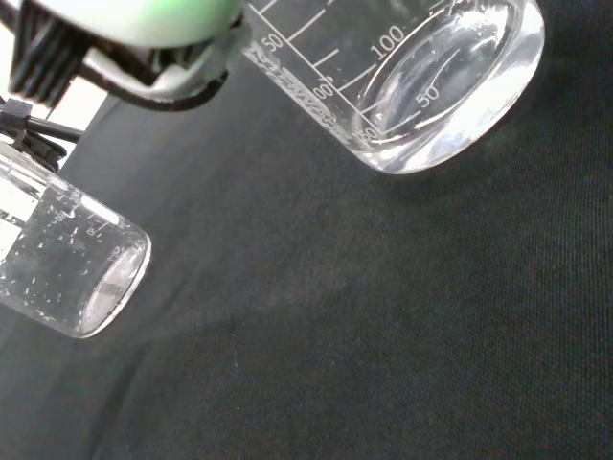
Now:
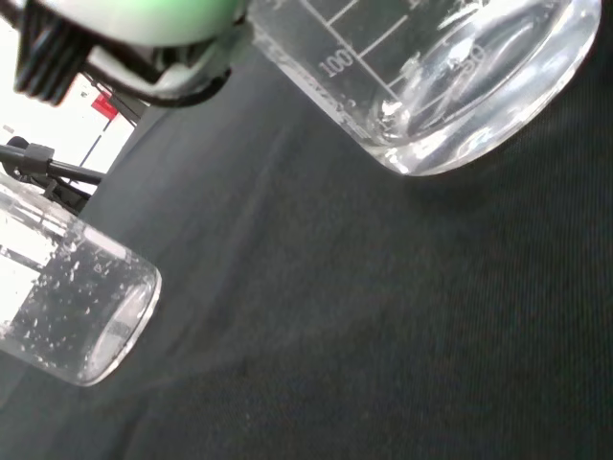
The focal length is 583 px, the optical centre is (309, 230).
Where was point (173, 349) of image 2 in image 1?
[166, 307]
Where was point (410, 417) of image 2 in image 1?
[366, 365]
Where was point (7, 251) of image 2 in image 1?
[12, 217]
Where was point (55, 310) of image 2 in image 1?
[51, 269]
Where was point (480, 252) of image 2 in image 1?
[426, 240]
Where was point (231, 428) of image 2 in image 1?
[221, 374]
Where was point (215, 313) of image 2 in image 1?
[204, 278]
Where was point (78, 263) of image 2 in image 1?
[76, 228]
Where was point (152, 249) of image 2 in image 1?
[140, 214]
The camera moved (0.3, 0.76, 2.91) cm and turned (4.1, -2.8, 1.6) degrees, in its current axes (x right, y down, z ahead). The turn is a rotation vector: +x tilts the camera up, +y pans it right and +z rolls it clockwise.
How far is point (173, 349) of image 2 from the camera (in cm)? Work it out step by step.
Match in image 1: (166, 307)
Lens distortion: small
With the camera's turn undone = (166, 307) rotated by (-4.1, 2.8, -1.6) degrees = (197, 352)
Shift in x = 197 - 173 = 24 px
Pixels from centre = 197 - 309 = -112 px
Depth = (focal length · move right - pixels from centre · move ahead) / shift = (583 · 0.3 - (-112) · 2.91) / 24 = (174.9 - (-325.92)) / 24 = 500.82 / 24 = 20.9 cm
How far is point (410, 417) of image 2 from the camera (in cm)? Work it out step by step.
Match in image 1: (366, 365)
Lens distortion: small
With the camera's turn undone = (366, 365) rotated by (-4.1, 2.8, -1.6) degrees = (401, 409)
Shift in x = 401 - 410 = -9 px, too small to triangulate
Depth ≈ 10.4 cm
